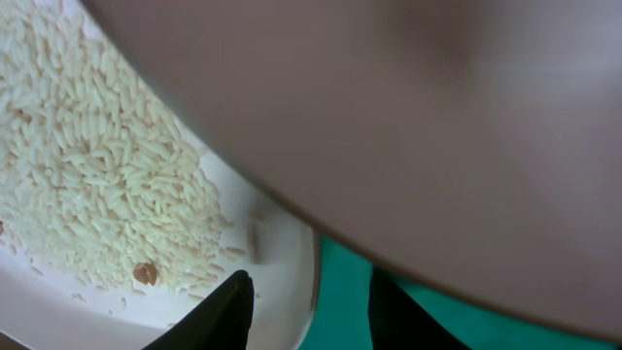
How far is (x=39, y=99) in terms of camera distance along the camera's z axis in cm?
8.8

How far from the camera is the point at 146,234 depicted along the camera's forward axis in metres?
0.10

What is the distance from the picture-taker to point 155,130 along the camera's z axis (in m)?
0.09

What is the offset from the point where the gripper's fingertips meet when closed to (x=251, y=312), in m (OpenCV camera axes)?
(-0.018, 0.009, 0.003)

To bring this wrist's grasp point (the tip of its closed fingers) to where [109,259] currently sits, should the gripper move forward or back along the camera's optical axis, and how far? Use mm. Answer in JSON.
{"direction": "forward", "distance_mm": 21}

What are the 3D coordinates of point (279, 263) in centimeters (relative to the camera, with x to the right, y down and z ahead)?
(-1.1, 2.9, 10.5)

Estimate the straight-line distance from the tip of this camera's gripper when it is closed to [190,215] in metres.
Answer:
0.04

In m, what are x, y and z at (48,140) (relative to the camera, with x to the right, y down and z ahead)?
(-0.079, -0.011, 0.093)

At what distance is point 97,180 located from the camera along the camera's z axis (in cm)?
9.6

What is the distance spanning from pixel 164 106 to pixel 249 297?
60mm

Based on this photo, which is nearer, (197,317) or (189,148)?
(197,317)

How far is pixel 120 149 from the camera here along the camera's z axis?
3.49 inches

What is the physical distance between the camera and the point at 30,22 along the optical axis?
0.260 ft

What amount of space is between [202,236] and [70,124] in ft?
0.16

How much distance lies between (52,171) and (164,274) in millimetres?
49

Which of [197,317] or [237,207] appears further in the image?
[237,207]

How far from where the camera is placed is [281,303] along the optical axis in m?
0.11

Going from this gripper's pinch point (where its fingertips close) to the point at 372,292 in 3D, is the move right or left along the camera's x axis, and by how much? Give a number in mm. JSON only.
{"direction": "right", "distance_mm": 19}

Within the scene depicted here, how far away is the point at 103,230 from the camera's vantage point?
0.344 ft

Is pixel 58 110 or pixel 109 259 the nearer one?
pixel 58 110

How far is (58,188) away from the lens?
0.336ft

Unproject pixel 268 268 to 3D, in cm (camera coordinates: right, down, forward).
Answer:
(-1.5, 3.2, 10.8)

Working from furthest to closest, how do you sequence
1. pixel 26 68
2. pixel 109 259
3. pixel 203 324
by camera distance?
1. pixel 109 259
2. pixel 26 68
3. pixel 203 324

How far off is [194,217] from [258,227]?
0.064ft

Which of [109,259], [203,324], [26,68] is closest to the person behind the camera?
[203,324]

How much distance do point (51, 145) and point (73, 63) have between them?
29mm
